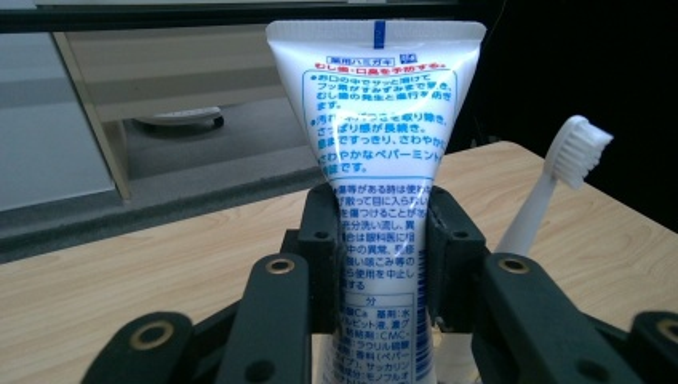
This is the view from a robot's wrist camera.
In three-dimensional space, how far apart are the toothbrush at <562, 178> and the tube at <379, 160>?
Measured point to point, the toothbrush at <562, 178> and the tube at <379, 160> are 3.4 inches apart.
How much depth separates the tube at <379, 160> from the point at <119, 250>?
The camera's distance to the point at <119, 250> is greater than its distance to the tube at <379, 160> by 10.7 inches.
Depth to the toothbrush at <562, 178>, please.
The camera is separated from the toothbrush at <562, 178> by 5.1 inches.
